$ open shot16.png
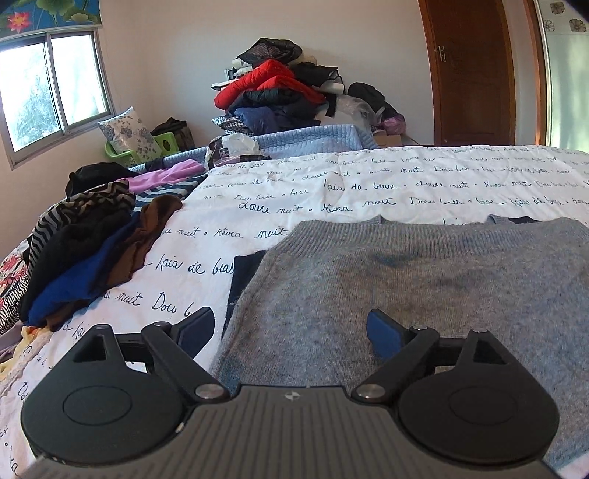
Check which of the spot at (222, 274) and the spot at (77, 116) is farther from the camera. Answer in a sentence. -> Between the spot at (222, 274) and the spot at (77, 116), the greater distance from the camera belongs to the spot at (77, 116).
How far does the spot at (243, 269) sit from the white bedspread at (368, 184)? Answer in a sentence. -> The spot at (243, 269) lies at a distance from the white bedspread at (368, 184) of about 260 millimeters.
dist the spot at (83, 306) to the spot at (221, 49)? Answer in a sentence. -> The direct distance between the spot at (83, 306) and the spot at (221, 49) works out to 2490 millimeters.
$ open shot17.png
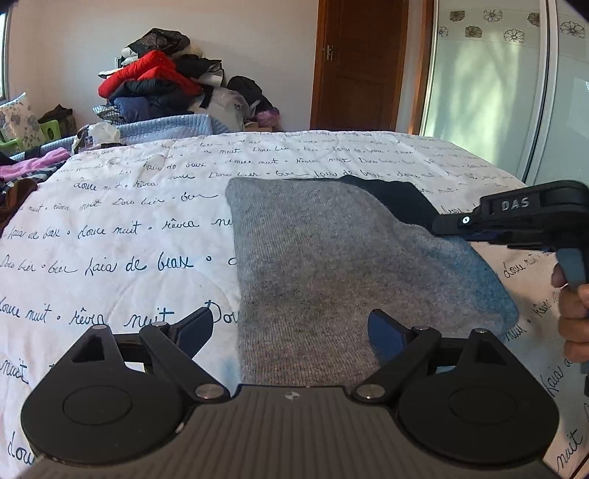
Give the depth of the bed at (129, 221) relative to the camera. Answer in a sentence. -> The bed at (129, 221) sits 296 millimeters from the camera.
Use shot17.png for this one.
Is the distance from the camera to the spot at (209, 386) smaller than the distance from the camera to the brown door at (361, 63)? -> Yes
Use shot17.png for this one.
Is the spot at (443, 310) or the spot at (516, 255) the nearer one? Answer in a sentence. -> Between the spot at (443, 310) and the spot at (516, 255), the one that comes first in depth is the spot at (443, 310).
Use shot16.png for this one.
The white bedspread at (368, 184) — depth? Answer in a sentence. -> The white bedspread at (368, 184) lies at roughly 424 millimeters from the camera.
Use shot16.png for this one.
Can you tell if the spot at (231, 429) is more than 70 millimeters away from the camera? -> No
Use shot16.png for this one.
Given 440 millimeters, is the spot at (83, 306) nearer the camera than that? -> Yes
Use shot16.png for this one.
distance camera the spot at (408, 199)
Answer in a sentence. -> From the lens, the spot at (408, 199) is about 357 millimeters away.
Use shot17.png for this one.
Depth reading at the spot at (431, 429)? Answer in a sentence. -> The scene depth at the spot at (431, 429) is 44 millimeters.
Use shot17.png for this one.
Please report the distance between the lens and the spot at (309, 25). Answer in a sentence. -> The spot at (309, 25) is at a depth of 1823 millimeters.
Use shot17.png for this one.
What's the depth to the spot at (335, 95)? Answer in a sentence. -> Along the camera's viewing axis, the spot at (335, 95) is 2235 millimeters out.
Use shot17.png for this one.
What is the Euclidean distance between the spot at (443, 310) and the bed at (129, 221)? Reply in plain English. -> Straight-line distance, the spot at (443, 310) to the bed at (129, 221): 338 millimeters.
